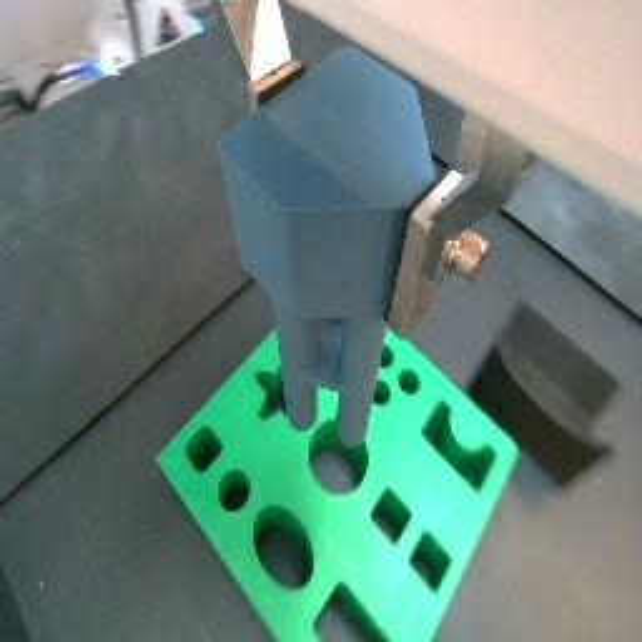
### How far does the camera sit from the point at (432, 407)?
Looks like 14.8 inches.

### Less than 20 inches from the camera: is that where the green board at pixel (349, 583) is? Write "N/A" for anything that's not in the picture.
yes

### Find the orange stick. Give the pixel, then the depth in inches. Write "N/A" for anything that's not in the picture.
N/A

